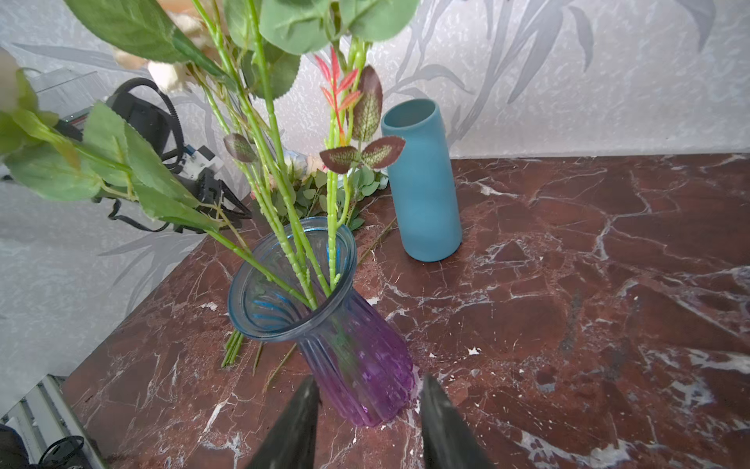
Q1. From the wrist camera, does the teal cylinder vase @ x=420, y=174 show up left or right of the gripper? Return JSON.
A1. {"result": "right"}

Q2. What's the remaining forward stroke to the teal cylinder vase @ x=420, y=174, in cm? Return JSON.
A2. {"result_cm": 26.2}

